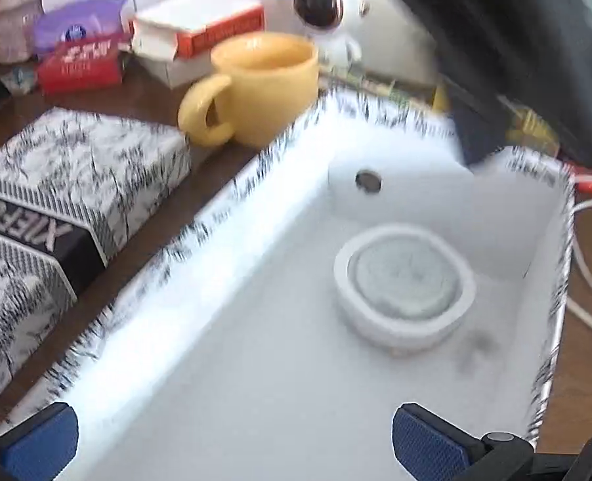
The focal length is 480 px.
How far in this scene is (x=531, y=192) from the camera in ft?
0.874

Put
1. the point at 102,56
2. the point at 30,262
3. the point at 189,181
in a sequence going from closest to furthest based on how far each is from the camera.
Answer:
the point at 30,262 → the point at 189,181 → the point at 102,56

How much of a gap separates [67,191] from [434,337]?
0.853 ft

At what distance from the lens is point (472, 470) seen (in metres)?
0.074

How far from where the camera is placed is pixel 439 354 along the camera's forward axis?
0.846 ft

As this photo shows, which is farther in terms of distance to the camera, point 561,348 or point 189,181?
point 189,181

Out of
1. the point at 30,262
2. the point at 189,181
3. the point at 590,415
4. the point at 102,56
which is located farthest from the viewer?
the point at 102,56

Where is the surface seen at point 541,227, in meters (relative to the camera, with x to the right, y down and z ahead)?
(0.151, -0.011, 0.273)

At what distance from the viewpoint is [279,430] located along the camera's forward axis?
234mm

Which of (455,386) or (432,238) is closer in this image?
(455,386)

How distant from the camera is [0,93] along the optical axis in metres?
0.509

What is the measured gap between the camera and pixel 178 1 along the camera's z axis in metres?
0.536

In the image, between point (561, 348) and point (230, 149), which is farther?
point (230, 149)

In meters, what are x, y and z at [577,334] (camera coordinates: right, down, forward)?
(0.184, 0.055, 0.276)

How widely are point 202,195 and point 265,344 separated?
0.473 ft

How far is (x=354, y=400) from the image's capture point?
243 millimetres

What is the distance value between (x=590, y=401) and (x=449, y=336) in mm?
100

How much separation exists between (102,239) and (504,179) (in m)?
0.255

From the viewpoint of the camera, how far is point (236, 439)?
0.755 feet

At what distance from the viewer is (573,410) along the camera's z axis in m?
0.238

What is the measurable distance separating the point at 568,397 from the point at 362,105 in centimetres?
21.0

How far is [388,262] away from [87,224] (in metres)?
0.188

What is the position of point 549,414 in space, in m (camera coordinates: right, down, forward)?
(0.146, 0.093, 0.237)
